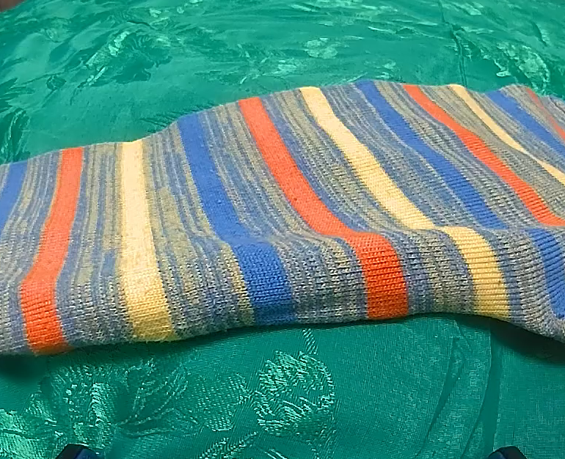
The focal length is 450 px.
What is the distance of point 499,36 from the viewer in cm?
33.1

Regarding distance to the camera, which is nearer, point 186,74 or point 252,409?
point 252,409

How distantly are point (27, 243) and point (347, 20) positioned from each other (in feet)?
0.944

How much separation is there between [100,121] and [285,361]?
0.155 metres

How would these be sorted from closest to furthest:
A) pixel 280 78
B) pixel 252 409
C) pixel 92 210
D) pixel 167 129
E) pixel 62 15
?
pixel 252 409
pixel 92 210
pixel 167 129
pixel 280 78
pixel 62 15

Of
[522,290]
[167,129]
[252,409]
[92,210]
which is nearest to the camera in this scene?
[252,409]

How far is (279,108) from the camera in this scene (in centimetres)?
18.7

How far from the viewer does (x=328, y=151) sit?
0.164 m

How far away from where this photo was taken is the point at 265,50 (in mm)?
261

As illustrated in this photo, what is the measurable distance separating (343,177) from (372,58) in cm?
13.5

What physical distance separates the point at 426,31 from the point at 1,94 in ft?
0.978

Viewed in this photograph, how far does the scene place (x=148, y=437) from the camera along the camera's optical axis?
3.38 inches

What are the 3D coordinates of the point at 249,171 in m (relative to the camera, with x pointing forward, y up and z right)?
(0.158, 0.021, -0.012)

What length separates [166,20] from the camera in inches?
13.07

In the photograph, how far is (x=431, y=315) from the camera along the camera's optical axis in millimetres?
110

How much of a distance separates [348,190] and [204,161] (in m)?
0.054

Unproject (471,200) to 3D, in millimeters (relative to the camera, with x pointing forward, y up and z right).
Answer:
(143, 12, 63)

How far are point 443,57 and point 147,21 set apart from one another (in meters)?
0.228

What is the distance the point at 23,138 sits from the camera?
0.195 m

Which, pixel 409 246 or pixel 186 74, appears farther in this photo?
pixel 186 74

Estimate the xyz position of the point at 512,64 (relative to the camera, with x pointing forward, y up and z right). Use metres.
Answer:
(0.262, 0.118, 0.150)

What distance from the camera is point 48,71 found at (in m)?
0.258

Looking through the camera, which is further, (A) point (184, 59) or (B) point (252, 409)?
(A) point (184, 59)
